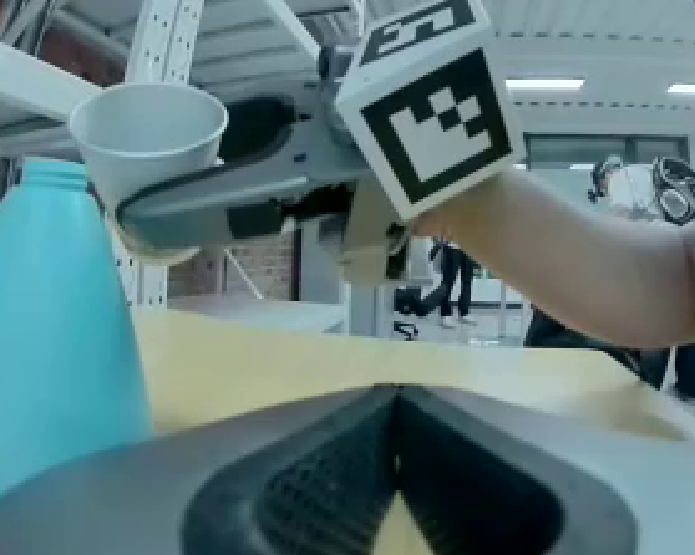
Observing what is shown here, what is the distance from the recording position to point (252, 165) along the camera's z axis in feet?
0.554

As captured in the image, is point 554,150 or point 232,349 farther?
point 554,150

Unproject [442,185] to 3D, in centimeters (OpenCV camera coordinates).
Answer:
(4.1, -4.0, 15.6)

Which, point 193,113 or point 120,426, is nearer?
point 120,426

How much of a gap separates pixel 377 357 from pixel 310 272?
2.018 m

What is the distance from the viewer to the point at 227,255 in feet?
5.270

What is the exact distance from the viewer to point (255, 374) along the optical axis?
1.074 feet

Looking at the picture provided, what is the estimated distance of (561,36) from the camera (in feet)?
8.745

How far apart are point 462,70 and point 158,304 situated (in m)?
0.577

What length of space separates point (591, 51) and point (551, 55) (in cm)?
40.6

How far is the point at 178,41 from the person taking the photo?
513 mm

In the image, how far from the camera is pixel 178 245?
179 millimetres

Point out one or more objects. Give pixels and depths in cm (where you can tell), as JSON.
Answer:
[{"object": "container", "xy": [48, 339]}, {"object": "cup", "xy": [150, 135], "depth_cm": 19.7}]

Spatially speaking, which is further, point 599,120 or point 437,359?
point 599,120

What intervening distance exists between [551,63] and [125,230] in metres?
4.053

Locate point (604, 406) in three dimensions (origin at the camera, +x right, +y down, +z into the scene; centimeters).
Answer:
(18.3, 10.4, 23.9)

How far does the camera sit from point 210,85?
1295 mm

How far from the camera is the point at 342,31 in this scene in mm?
2502
